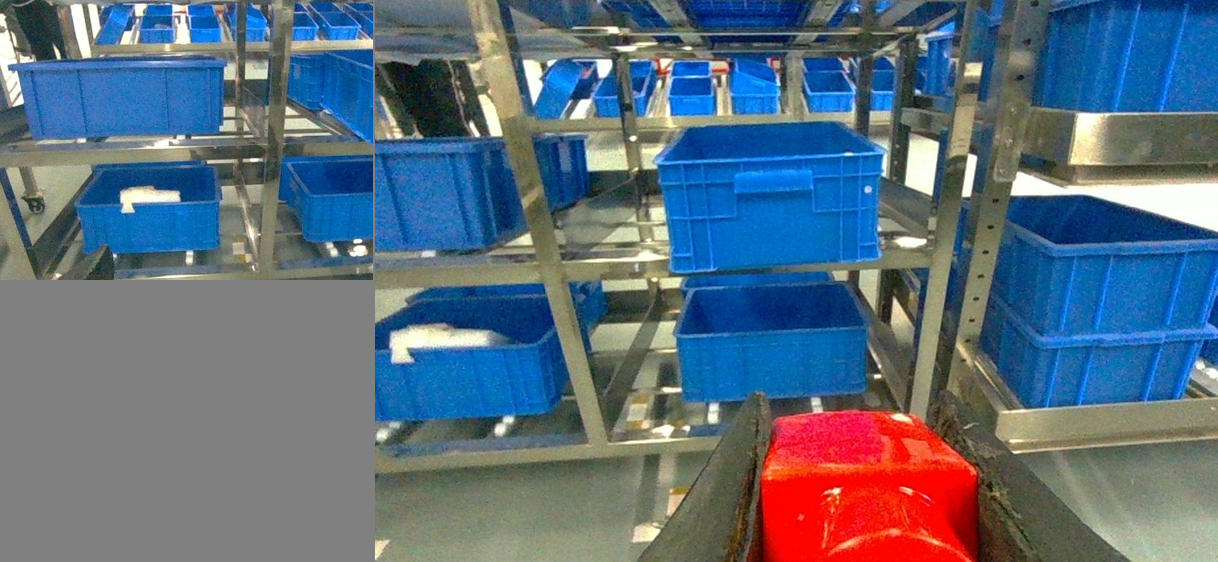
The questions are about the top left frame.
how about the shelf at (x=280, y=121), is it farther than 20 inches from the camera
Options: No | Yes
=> Yes
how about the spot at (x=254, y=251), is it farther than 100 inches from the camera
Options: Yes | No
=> No
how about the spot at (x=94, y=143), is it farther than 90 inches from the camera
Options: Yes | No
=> No
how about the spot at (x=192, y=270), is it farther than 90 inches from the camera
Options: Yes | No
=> No
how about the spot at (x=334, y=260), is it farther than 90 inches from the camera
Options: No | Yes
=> No
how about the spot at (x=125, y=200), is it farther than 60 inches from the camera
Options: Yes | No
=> No
